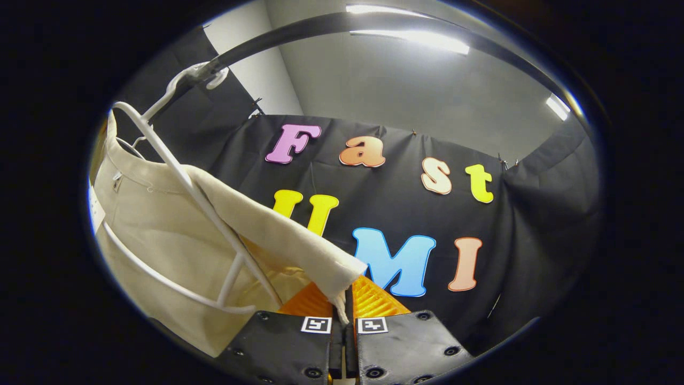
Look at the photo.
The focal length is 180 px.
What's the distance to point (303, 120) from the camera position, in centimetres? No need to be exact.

106 cm.

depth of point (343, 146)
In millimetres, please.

912 mm.

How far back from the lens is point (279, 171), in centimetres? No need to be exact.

85 cm.

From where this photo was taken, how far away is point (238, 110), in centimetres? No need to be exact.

112 cm.

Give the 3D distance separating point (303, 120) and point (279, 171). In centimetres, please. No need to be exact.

50 cm.

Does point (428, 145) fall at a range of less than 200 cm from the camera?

Yes.

